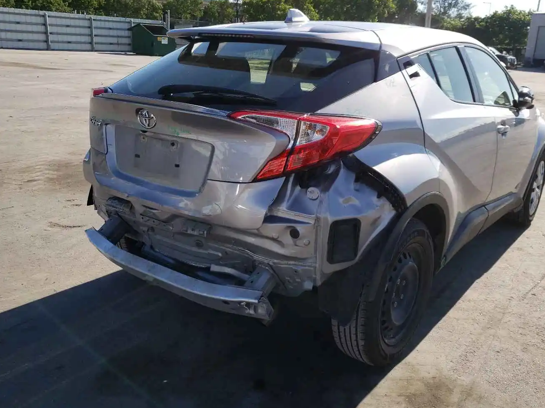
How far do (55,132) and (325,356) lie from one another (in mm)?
7404

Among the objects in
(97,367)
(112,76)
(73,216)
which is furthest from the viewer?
(112,76)

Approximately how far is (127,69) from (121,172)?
2279 cm

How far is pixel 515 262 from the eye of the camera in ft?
15.1

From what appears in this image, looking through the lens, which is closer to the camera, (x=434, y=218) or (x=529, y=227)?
(x=434, y=218)

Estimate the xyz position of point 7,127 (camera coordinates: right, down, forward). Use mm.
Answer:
(-4477, -1293, 9273)

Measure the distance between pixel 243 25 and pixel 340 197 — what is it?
1573 mm

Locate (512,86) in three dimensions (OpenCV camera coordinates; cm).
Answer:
(207, -101, 459)

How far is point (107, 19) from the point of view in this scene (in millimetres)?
40396

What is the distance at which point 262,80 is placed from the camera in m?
2.79

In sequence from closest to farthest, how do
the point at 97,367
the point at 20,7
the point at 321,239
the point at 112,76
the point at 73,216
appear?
the point at 321,239, the point at 97,367, the point at 73,216, the point at 112,76, the point at 20,7

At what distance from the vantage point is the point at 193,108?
262cm

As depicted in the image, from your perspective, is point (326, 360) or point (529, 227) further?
point (529, 227)

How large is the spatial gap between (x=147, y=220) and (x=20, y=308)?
1329 millimetres

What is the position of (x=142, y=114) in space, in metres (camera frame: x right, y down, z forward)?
(-0.67, -0.46, 2.80)

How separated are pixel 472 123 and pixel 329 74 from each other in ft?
4.33

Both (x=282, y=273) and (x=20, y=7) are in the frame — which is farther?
(x=20, y=7)

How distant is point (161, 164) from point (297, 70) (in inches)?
33.5

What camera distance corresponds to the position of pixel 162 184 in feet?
9.18

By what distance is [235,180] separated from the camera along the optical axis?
8.24 feet

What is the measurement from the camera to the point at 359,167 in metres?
2.50

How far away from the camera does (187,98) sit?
273cm

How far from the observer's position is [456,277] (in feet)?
14.0
